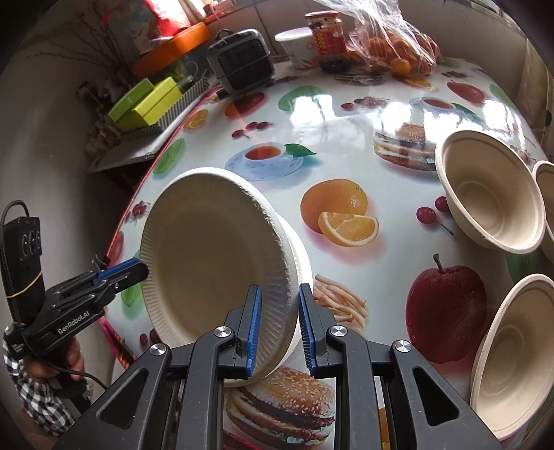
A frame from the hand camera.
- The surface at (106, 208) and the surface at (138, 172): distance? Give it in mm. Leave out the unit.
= 288
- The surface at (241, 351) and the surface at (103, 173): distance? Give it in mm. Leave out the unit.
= 1194
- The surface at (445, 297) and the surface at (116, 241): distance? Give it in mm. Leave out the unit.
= 472
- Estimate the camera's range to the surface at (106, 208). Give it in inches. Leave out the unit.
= 33.8
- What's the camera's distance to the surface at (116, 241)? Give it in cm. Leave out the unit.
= 31.5
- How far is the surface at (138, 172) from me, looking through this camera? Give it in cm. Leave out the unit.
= 84.2
